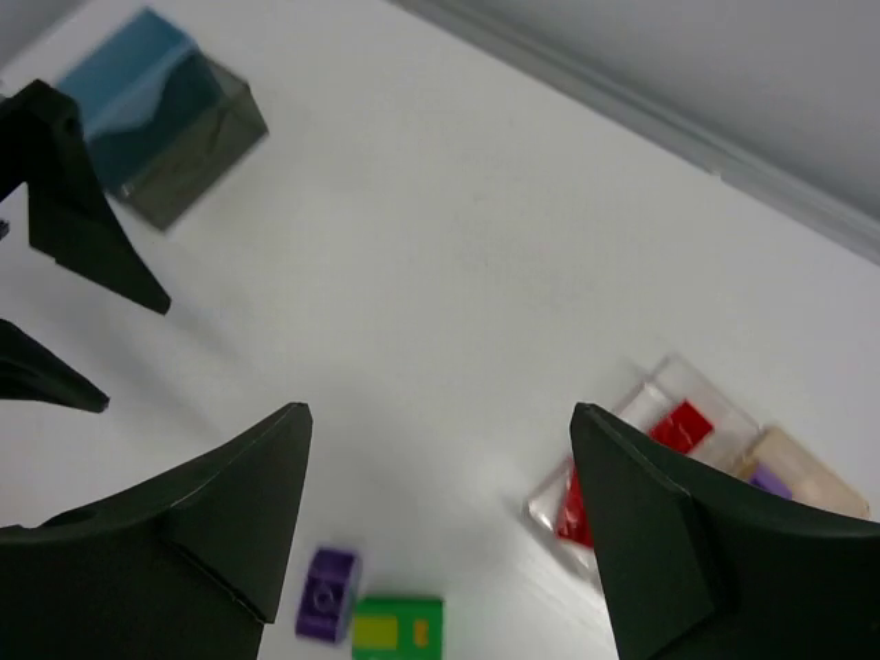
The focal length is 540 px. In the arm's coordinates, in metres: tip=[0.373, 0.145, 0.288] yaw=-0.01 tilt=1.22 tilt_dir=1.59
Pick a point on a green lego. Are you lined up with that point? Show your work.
Green lego: pixel (395, 626)
Going straight down, the gripper lands at: (465, 500)
Error right in the picture ≈ -0.050 m
Error up in the picture ≈ -0.088 m
Picture right, in the arm's axes = (cos(yaw), sin(yaw)) = (cos(-0.01), sin(-0.01)) = (1.000, -0.010)
Picture up, in the arm's axes = (-sin(yaw), cos(yaw)) = (0.010, 1.000)
Move = error right × picture right + error up × picture up = -0.050 × (1.000, -0.010) + (-0.088) × (0.010, 1.000) = (-0.051, -0.087) m
Target = tip + move = (0.373, 0.145) + (-0.051, -0.087) = (0.322, 0.058) m
Distance to move = √((-0.051)² + (-0.087)²) = 0.101 m
Lined up (within 0.02 m)? 0.101 ≥ 0.02, so no
